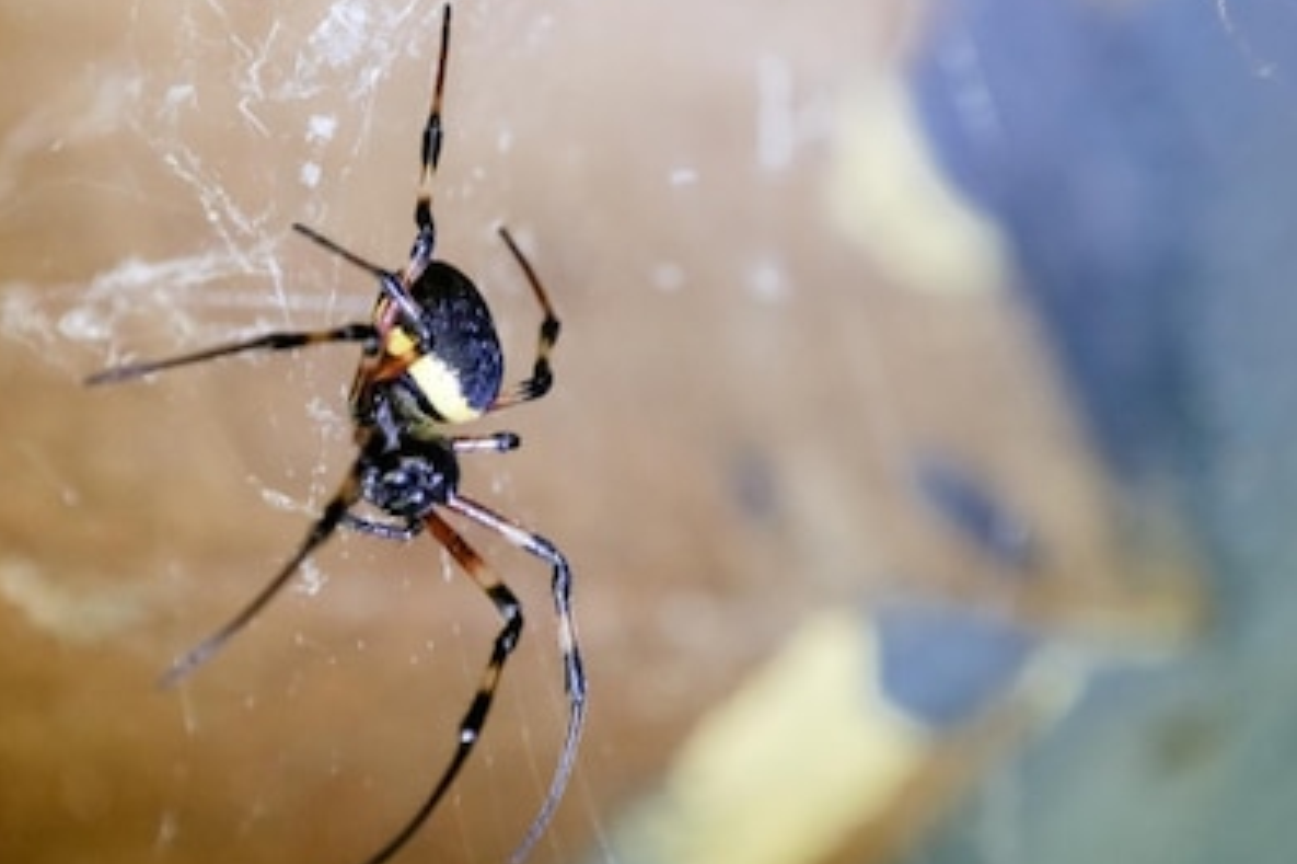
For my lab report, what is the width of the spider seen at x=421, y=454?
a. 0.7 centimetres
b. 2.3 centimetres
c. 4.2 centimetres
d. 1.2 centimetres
c
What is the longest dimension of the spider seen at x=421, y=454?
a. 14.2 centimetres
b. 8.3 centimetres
b
